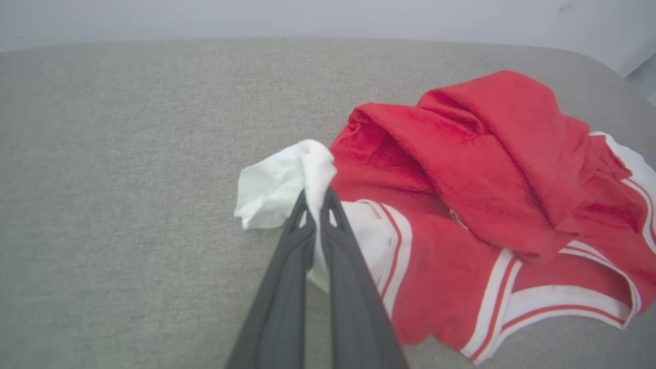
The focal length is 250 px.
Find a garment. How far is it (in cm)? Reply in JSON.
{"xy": [509, 195], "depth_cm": 16.9}
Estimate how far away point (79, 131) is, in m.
0.214
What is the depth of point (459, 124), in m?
0.203
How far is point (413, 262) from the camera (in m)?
0.152
